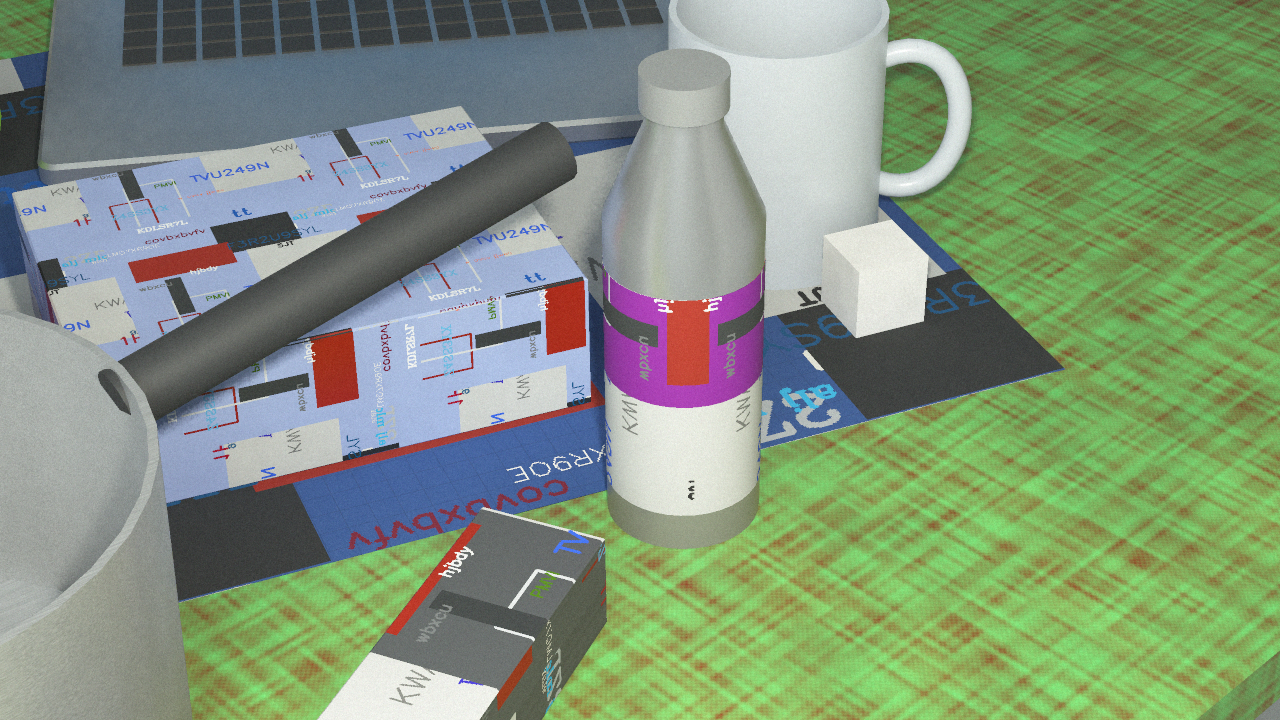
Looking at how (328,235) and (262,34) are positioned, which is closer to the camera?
(328,235)

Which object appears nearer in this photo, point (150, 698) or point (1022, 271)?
point (150, 698)

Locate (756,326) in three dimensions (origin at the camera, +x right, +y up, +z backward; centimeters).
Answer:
(4.0, 1.1, -78.7)

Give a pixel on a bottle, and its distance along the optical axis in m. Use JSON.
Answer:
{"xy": [683, 314], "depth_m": 0.766}

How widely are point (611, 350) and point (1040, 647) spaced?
17.6 centimetres

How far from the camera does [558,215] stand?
39.96 inches

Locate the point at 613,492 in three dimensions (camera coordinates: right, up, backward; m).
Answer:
(-0.009, -0.047, -0.829)

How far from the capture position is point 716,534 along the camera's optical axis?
822mm

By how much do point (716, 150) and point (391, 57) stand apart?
0.401 m

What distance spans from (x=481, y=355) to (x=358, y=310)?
50mm

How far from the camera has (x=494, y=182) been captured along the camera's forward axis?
30.11 inches

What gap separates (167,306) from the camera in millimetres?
851

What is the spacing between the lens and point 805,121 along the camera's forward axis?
920 millimetres

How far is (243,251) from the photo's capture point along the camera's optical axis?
88.2 centimetres

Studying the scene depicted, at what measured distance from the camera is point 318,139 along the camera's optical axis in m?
0.955

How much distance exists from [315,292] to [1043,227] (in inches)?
15.21

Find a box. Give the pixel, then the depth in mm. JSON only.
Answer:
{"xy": [354, 369], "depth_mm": 846}

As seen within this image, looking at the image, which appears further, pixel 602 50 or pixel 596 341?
pixel 602 50

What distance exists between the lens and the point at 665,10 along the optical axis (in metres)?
1.156
